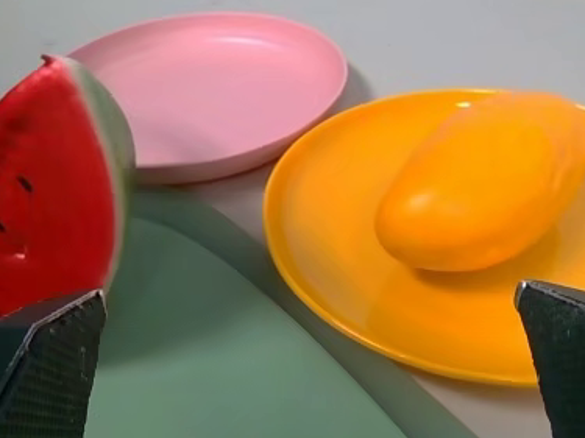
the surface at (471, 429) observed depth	20.8 cm
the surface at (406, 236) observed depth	23.2 cm
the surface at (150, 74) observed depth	42.8 cm
